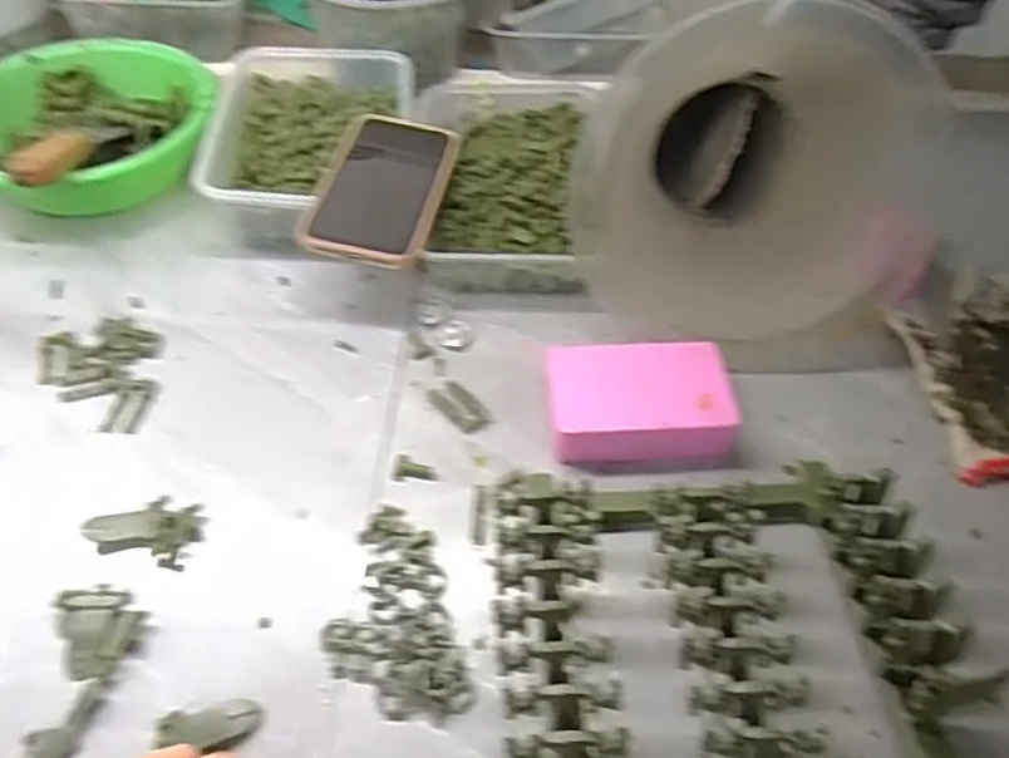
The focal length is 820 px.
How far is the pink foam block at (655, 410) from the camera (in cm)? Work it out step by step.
Edge pixels: (549, 407), (737, 402)
True size across the view ≈ 11.5 cm
Apparent size = √((737 − 549)² + (407 − 402)²) = 188 px
Distance = focal length × true size ÷ apparent size = 820 × 11.5 ÷ 188 = 50.2 cm
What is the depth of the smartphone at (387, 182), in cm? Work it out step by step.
Edge pixels: (404, 120), (353, 259)
True size across the view ≈ 10.4 cm
Apparent size = √((404 − 353)² + (259 − 120)²) = 148 px
Distance = focal length × true size ÷ apparent size = 820 × 10.4 ÷ 148 = 57.6 cm
